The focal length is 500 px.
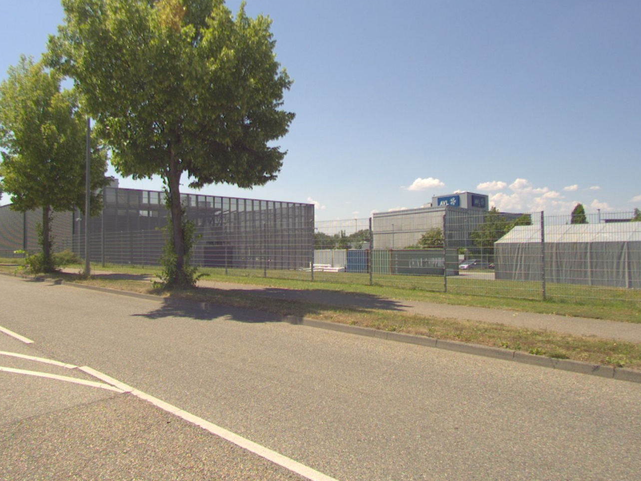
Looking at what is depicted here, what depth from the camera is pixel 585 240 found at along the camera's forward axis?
35.1 metres

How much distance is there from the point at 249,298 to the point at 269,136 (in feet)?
13.2

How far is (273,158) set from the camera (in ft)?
39.8

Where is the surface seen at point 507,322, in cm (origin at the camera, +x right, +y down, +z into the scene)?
(319, 137, 906)

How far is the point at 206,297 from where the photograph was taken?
1167 cm

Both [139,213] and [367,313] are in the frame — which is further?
[139,213]

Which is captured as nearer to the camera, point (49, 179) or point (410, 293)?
point (410, 293)

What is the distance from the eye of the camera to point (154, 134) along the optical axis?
13470 millimetres

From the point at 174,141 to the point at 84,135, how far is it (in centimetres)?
995

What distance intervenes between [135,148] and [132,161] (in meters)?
0.37

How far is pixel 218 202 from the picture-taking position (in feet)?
194

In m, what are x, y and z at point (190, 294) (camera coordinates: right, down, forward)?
(-3.22, 1.30, 12.00)

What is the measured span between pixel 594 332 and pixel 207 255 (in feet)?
52.6

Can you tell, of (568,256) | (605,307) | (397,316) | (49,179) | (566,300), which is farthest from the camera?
(568,256)

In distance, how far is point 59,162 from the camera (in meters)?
18.5

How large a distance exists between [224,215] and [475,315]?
52187mm

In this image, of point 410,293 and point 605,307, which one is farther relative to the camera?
point 410,293

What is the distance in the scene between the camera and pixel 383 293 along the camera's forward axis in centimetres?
1386

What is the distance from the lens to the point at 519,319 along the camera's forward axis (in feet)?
31.0

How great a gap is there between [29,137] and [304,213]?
53.5 meters

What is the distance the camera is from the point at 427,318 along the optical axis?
891 cm

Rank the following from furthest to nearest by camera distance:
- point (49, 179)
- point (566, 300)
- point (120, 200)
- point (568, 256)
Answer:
point (120, 200)
point (568, 256)
point (49, 179)
point (566, 300)

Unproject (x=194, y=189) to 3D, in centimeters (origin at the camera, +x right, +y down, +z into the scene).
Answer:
(-374, -146, 1436)
